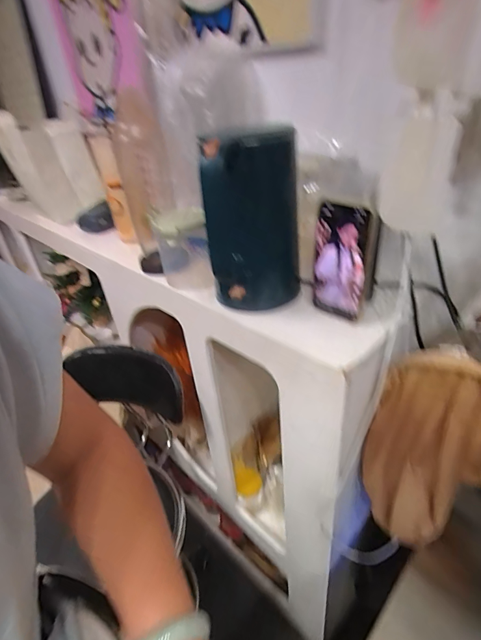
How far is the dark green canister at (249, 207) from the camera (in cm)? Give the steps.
Endpoints: (246, 130), (253, 311)
Physical size ≈ 25.0 cm
Apparent size = sqrt((253 - 246)^2 + (311 - 130)^2) = 181 px
Focal length ≈ 370 px
Distance from the camera = focal length * physical size / apparent size = 370 * 25.0 / 181 = 51.1 cm
